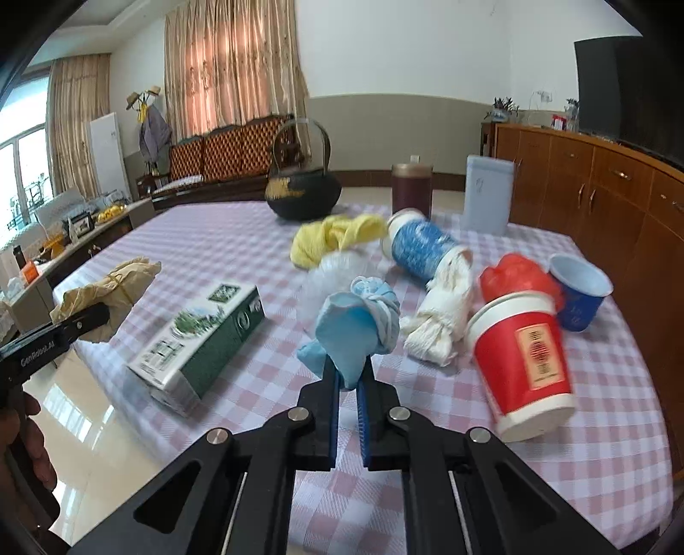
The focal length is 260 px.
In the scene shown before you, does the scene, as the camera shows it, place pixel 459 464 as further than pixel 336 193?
No

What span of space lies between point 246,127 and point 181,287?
8.144ft

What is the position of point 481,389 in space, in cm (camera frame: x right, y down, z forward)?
(9.8, 6.8, 16.3)

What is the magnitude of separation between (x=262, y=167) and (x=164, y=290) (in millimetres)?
2280

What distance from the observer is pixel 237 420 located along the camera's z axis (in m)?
0.16

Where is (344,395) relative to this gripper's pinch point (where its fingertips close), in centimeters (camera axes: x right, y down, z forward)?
(-0.1, 3.3, 4.5)

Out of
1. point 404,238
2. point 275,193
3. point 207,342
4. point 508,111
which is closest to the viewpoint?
point 207,342

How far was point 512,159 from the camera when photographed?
1.39m

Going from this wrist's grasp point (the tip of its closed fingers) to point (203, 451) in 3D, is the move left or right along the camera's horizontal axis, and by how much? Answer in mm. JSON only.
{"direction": "left", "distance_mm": 41}

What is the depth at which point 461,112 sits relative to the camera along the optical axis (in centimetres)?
183.6

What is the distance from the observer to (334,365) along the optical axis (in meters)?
0.10

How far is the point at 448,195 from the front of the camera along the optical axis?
2.20 meters

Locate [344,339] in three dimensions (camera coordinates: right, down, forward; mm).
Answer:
(0, 17, 99)

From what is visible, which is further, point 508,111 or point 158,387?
point 508,111

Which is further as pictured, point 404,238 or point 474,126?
point 474,126

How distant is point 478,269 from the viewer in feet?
0.96

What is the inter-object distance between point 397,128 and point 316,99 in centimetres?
82.5

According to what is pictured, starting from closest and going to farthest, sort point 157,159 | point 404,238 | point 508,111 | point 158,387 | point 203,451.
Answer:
point 203,451 → point 158,387 → point 404,238 → point 508,111 → point 157,159

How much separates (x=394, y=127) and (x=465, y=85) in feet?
2.84

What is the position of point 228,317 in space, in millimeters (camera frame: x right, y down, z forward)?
(-94, 18, 197)

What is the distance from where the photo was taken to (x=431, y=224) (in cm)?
26.1

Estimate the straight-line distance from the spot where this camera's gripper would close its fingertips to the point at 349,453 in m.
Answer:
0.06

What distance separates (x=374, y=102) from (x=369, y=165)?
652 mm

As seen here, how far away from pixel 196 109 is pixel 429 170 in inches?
118.32

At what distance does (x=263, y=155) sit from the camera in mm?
2148

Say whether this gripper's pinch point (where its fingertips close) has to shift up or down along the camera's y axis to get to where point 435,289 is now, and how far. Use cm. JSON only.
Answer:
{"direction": "up", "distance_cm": 4.1}

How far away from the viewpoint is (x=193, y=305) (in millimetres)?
210
